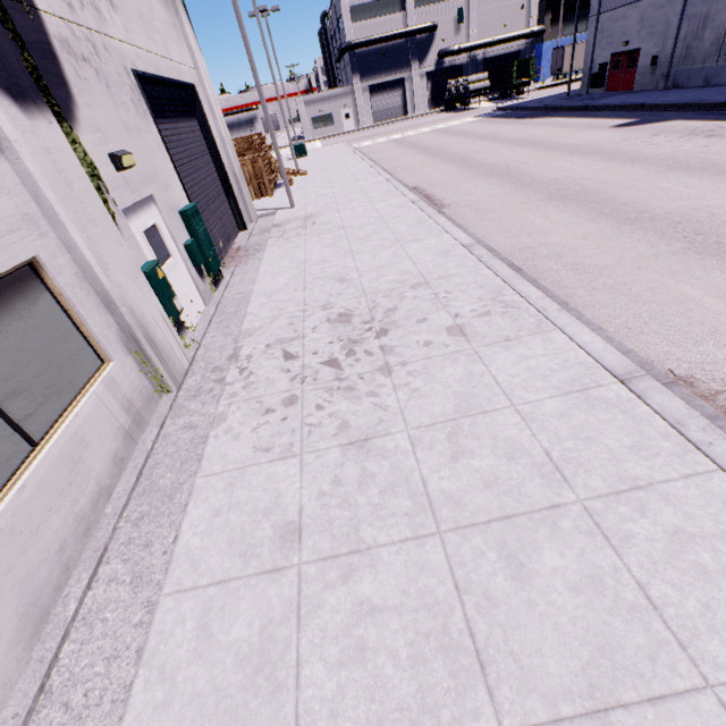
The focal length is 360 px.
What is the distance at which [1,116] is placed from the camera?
3748mm

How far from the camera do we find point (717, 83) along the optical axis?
2070cm

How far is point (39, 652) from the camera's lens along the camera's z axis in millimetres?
3061

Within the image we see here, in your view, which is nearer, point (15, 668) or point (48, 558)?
point (15, 668)

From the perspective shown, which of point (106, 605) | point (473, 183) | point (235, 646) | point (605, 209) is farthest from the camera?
point (473, 183)

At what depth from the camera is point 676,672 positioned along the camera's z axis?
2.21 m

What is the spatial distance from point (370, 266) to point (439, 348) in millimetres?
3857

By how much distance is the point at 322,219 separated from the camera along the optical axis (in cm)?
1282

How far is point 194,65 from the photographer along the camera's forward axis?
39.1ft

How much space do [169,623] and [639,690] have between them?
11.0ft

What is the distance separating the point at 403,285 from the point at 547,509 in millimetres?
5082

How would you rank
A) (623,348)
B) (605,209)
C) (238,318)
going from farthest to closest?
(605,209) → (238,318) → (623,348)

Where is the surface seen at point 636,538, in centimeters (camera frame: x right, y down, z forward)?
(214, 137, 284)

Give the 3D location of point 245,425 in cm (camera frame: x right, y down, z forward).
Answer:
(-154, 83, 476)

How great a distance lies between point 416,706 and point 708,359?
509 centimetres

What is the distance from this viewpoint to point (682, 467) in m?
3.22

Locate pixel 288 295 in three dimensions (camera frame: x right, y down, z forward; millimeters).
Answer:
(-1629, -1480, 7957)

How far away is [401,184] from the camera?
1501 centimetres

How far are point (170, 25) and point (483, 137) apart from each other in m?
18.8

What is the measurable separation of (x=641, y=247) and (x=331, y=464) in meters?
7.55

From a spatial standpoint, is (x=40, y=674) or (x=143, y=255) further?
(x=143, y=255)

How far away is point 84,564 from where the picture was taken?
366 centimetres

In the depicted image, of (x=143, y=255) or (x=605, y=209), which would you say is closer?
(x=143, y=255)
